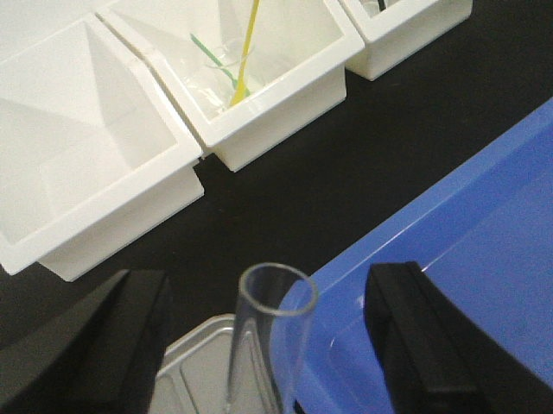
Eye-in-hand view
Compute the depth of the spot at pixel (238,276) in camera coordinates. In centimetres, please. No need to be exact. 30 cm.
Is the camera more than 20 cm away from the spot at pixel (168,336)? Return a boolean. True
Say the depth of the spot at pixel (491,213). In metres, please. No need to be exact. 0.26 m.
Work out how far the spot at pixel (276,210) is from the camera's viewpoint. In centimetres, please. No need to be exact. 33 cm.
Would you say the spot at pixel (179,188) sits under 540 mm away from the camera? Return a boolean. True
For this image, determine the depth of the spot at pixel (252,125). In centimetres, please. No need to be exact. 35 cm.
